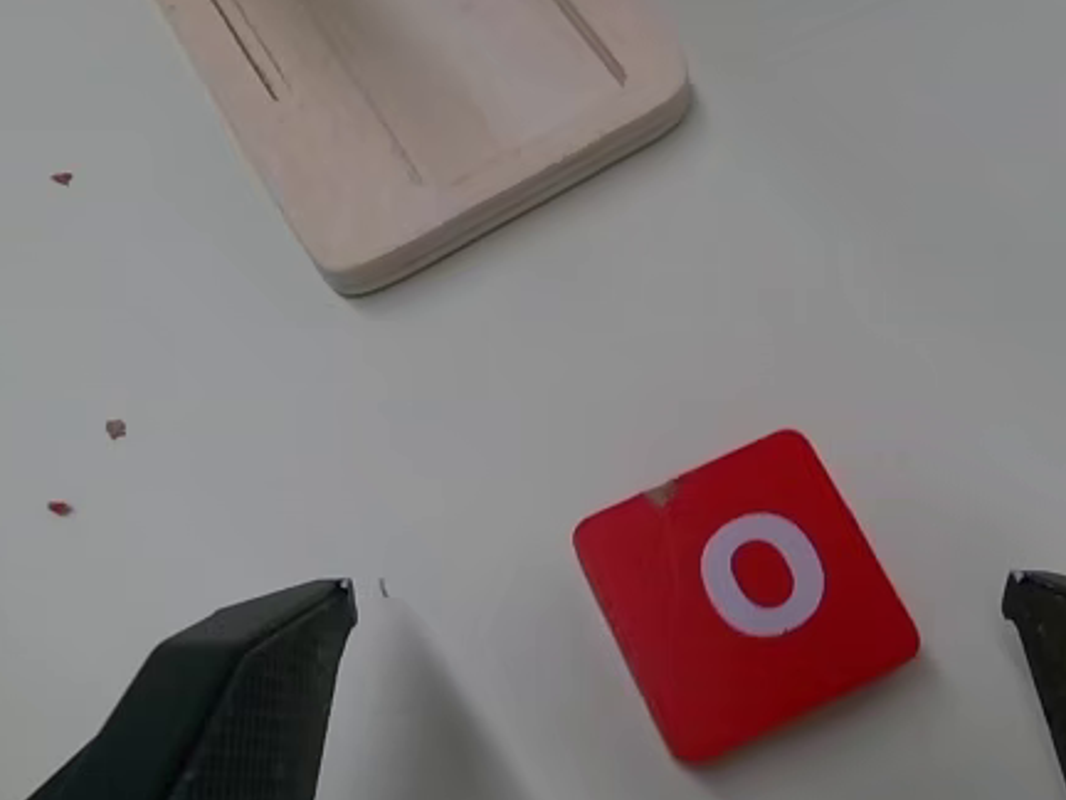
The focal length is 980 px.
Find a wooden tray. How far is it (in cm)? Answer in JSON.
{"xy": [415, 80], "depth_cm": 12.9}
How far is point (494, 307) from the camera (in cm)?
12.0
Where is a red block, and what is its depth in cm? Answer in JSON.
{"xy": [751, 603], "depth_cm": 10.1}
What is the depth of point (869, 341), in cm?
11.6
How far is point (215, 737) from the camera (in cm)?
6.7
